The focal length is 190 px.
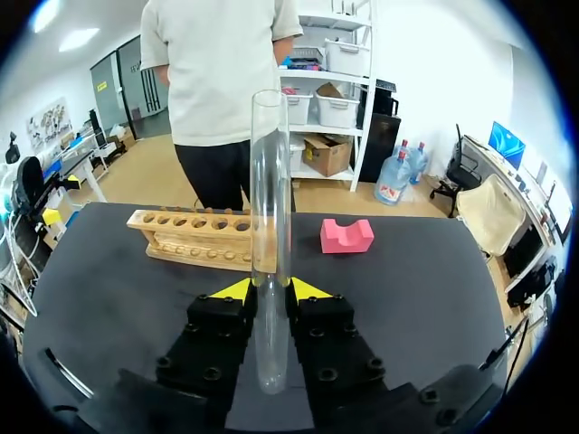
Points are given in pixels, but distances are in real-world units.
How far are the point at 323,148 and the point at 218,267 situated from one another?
4.207ft

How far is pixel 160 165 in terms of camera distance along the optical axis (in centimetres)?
208.6

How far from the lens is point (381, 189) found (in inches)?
57.23

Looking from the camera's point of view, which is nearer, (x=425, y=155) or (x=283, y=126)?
(x=283, y=126)

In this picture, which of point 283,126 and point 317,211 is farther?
point 317,211

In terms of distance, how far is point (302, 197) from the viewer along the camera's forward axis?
154.9 centimetres

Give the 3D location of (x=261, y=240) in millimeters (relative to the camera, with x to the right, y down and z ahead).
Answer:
(-8, 16, 98)

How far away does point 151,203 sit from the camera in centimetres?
155.0

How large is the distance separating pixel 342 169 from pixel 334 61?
2.968ft

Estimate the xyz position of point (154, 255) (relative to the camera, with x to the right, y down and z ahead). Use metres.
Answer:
(-0.217, 0.078, 0.280)

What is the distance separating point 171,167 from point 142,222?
2147 millimetres

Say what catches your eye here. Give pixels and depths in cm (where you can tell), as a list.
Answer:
- pink block [347, 234]: 29.9 cm
- clear glass test tube [270, 208]
- wooden rack [197, 236]

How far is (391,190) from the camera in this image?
1.367 m

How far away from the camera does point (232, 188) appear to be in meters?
0.622

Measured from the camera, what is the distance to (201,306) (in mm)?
71

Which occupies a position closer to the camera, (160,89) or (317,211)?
(317,211)

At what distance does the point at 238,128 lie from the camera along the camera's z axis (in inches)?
18.57

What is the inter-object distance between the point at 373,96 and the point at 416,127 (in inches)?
35.69
